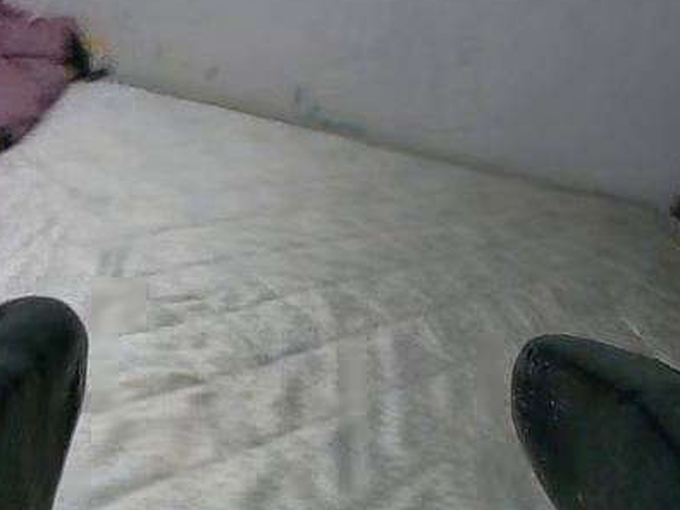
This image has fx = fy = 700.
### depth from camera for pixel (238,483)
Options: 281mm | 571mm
571mm

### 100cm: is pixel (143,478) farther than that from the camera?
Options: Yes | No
No

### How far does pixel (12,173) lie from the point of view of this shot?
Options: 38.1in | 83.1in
38.1in

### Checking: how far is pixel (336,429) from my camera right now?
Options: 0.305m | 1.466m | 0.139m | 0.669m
0.669m

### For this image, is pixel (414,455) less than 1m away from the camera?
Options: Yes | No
Yes

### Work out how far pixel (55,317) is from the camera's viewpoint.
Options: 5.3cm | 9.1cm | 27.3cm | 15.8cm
9.1cm

